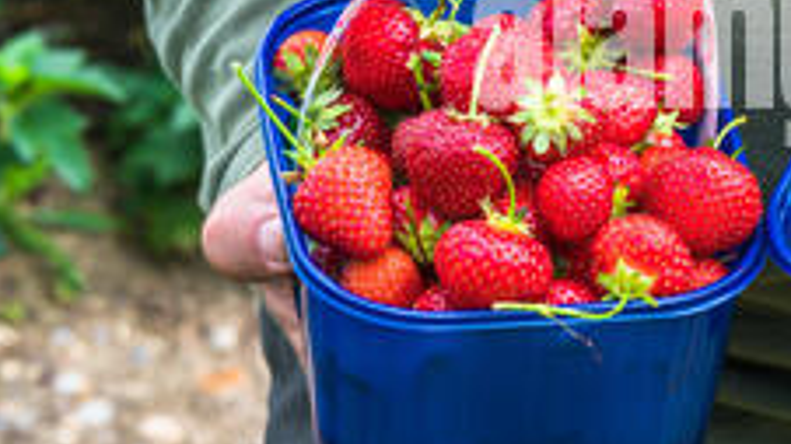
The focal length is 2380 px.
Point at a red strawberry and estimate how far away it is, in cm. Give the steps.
Pixel: (705, 201)
Opposite edges: (649, 176), (757, 225)
Apparent size = √((757 - 649)² + (225 - 176)²) = 119 px
Actual size ≈ 3.3 cm
Distance from the camera = focal length × actual size / apparent size = 2380 × 3.3 / 119 = 66.0 cm
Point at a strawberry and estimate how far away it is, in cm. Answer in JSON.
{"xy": [652, 1], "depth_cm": 70.1}
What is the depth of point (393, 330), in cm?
63.9
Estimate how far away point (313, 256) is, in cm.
67.5
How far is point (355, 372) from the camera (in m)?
0.661
